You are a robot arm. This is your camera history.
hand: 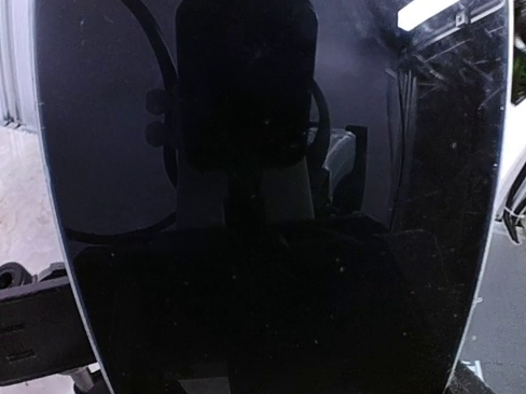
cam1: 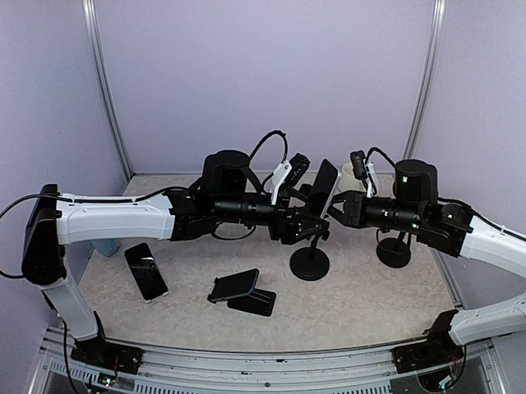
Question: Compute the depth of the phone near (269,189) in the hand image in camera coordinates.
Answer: 5.6 centimetres

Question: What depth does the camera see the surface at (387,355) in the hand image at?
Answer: 6.6 centimetres

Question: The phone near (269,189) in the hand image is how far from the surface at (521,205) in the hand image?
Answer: 76.0 centimetres

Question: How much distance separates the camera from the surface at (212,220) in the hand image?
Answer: 5.6 centimetres

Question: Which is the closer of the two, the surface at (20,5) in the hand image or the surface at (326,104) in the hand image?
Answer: the surface at (326,104) in the hand image

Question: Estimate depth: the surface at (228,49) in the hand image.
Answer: 4.9 centimetres

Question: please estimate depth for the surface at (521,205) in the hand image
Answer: 62.6 centimetres

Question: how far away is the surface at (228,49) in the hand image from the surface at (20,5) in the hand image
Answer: 73.1 centimetres

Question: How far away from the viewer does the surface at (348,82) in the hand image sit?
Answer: 5.2 centimetres

